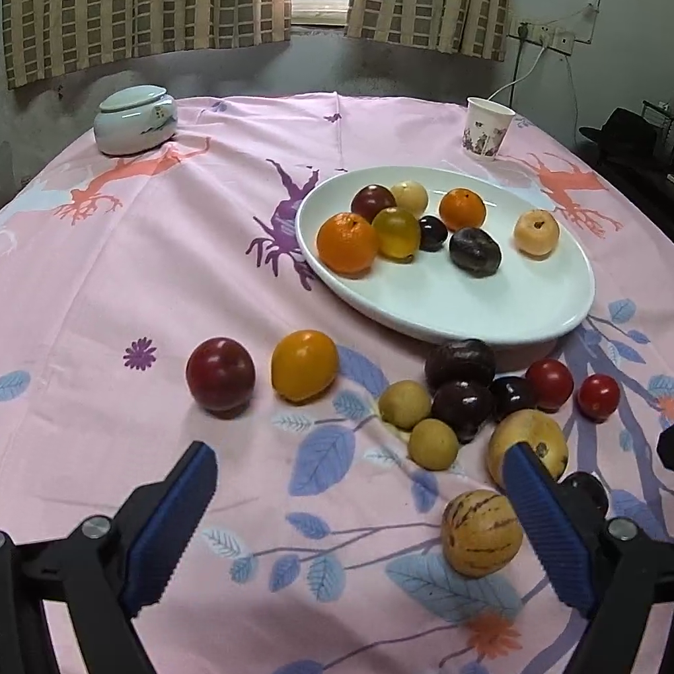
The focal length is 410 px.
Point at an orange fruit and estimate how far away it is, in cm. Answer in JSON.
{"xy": [349, 244], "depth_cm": 28.7}
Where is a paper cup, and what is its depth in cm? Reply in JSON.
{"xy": [488, 121], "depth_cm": 48.9}
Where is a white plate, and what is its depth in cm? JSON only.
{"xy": [532, 300], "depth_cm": 31.3}
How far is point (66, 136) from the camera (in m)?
0.961
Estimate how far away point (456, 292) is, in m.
0.309
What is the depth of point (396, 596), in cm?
15.9
